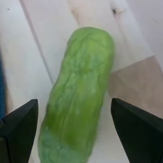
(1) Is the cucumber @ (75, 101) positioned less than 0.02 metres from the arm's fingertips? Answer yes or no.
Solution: Yes
